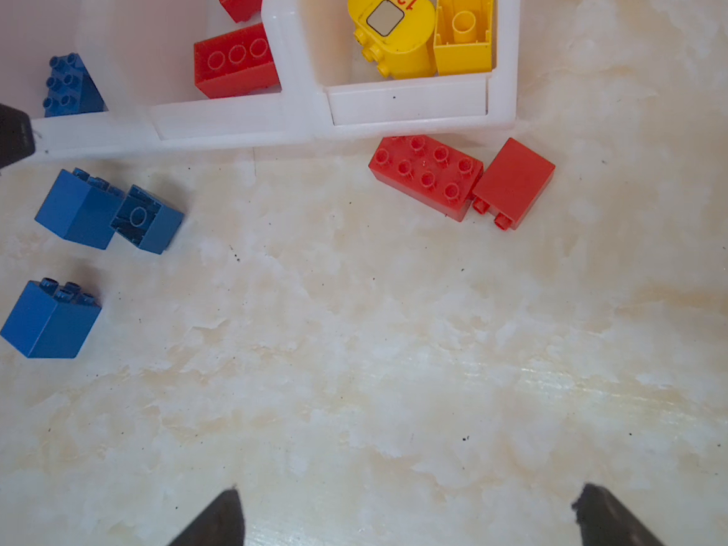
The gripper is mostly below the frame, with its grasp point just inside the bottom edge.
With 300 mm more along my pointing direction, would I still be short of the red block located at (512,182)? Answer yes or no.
no
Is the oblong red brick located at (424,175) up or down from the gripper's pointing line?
up
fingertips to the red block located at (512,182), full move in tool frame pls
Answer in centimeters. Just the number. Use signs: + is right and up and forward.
[+6, +3, +18]
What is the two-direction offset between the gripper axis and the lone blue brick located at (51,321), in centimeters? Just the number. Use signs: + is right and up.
[-24, -6]
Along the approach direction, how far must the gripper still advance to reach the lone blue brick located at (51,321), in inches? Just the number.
7
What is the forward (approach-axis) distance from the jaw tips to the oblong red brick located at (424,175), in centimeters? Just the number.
18
